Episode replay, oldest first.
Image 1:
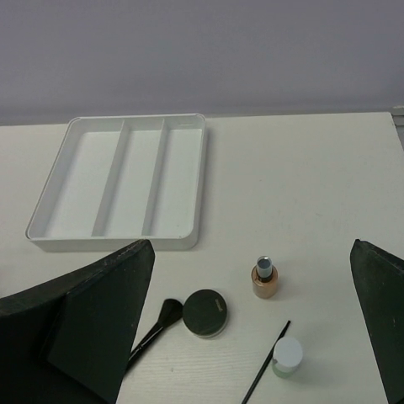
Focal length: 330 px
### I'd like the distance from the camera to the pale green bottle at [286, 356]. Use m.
0.337 m

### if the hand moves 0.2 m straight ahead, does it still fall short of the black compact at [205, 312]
No

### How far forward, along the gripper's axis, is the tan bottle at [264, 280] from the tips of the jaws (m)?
0.127 m

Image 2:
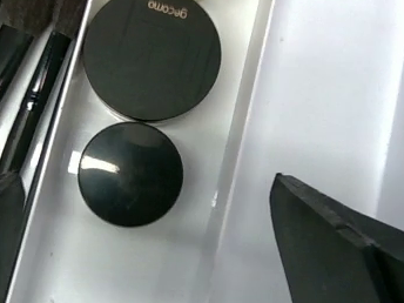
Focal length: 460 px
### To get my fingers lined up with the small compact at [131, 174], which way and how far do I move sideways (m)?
Left: 0.006 m

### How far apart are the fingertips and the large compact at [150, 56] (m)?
0.076 m

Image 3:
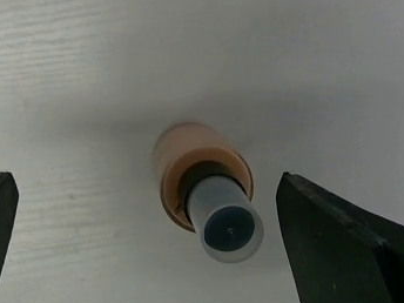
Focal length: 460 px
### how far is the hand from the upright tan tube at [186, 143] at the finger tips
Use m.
0.043 m

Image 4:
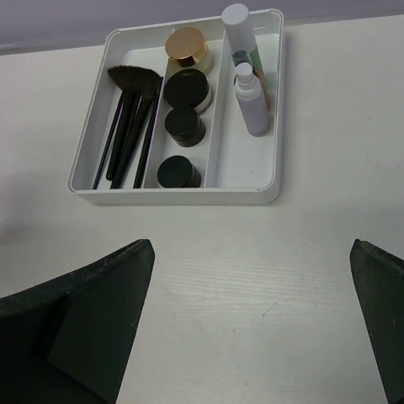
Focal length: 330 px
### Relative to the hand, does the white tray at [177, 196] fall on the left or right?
Left

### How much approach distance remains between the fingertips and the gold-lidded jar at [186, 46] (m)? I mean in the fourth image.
0.370 m

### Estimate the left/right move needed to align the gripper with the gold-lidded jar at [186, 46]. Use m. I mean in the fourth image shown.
Left: 0.089 m

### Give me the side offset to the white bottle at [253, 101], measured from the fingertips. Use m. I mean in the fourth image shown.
Right: 0.002 m

